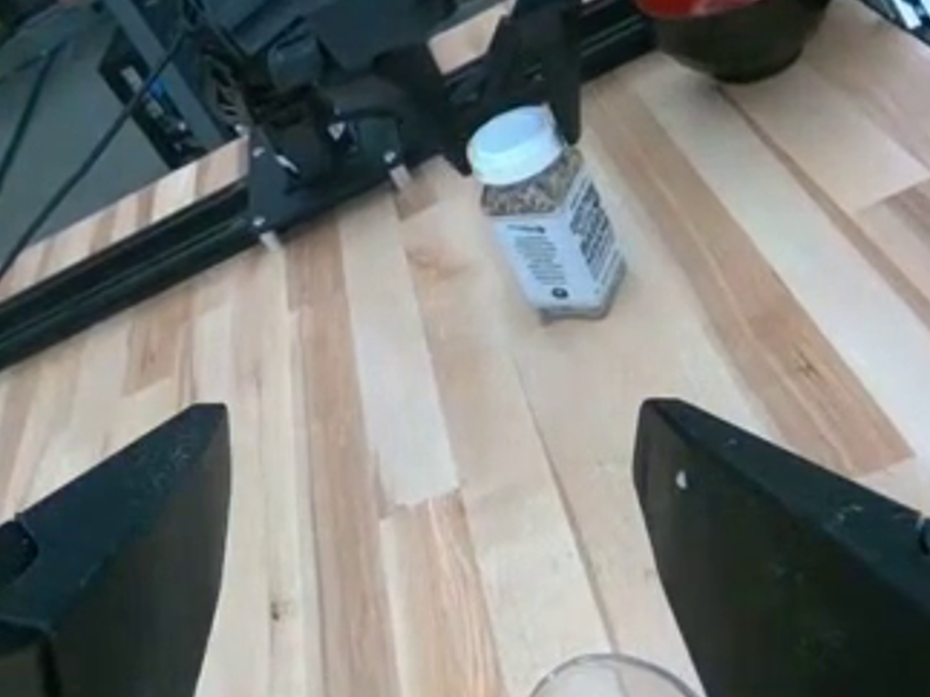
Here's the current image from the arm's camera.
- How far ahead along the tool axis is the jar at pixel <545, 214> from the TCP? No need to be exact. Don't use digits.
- thirteen inches
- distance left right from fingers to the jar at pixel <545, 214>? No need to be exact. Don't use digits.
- right three inches
